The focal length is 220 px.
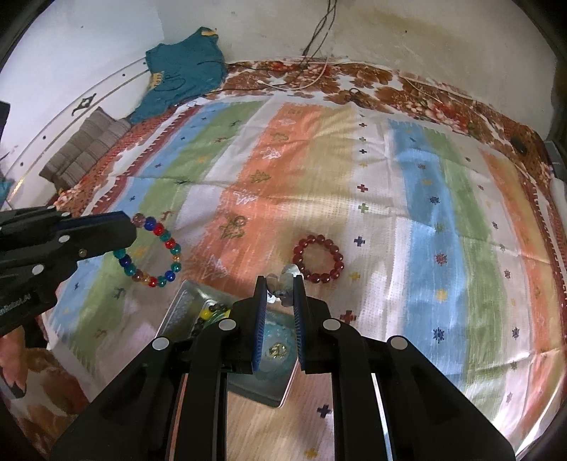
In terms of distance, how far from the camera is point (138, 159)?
1.594 ft

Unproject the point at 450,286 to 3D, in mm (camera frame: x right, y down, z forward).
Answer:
(248, 80, 245)

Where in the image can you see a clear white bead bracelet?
(284, 281)

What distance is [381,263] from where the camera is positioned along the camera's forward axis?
0.276 m

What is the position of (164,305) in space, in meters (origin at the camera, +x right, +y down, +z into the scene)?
(-0.160, 0.099, 0.253)

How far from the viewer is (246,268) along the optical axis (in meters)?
0.293

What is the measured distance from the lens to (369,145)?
0.430m

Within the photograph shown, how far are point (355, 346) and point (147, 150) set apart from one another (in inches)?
26.24

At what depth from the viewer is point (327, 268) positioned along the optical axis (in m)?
0.282

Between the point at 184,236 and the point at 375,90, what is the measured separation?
0.754 m

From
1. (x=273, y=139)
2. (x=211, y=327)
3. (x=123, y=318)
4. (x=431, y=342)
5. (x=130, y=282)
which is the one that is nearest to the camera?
(x=211, y=327)

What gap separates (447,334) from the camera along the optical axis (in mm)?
208

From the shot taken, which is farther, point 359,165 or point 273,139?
point 273,139

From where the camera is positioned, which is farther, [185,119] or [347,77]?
[347,77]

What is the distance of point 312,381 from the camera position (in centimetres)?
19.7

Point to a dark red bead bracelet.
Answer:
(318, 260)

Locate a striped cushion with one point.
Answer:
(83, 145)

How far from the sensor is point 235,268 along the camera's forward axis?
29.3 cm

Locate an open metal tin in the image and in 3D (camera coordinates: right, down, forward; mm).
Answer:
(184,305), at (-110, 82, 217)

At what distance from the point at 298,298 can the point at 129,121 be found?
92.7cm

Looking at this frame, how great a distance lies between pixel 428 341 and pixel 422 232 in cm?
16.8
